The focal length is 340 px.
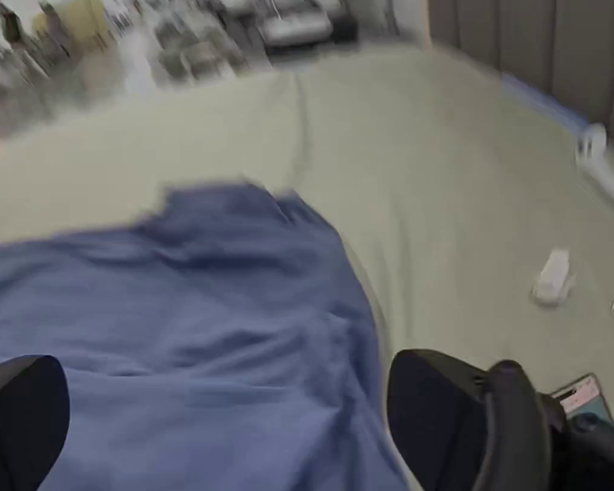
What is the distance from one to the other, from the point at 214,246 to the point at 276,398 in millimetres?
168

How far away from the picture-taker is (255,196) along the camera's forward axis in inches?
14.94

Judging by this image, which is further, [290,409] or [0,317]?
[0,317]

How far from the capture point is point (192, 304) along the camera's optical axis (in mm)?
307

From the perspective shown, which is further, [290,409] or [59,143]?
[59,143]

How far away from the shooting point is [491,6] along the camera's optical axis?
1.935 ft

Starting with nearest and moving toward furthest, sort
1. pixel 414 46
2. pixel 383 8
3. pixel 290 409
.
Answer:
pixel 290 409 → pixel 414 46 → pixel 383 8

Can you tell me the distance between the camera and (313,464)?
0.206 metres

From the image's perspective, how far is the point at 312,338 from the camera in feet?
0.886

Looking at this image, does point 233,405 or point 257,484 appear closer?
point 257,484

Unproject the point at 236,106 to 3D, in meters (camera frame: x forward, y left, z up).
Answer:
(0.620, 0.131, 0.273)

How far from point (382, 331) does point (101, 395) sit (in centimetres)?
24.1

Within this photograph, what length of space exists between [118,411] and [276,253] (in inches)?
7.99

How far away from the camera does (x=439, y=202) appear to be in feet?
1.247

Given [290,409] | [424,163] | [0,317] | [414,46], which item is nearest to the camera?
[290,409]

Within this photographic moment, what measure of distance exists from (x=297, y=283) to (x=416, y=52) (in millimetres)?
753

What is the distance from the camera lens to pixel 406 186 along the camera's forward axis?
1.332 ft

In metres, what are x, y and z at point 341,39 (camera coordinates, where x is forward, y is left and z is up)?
(2.070, -0.303, 1.377)

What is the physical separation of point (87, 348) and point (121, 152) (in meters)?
0.406

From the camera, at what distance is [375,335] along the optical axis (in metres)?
0.273

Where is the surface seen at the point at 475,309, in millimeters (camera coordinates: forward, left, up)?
(284, -151, -59)

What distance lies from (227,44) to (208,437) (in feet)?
4.642

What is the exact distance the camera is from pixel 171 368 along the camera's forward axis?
26.0 cm
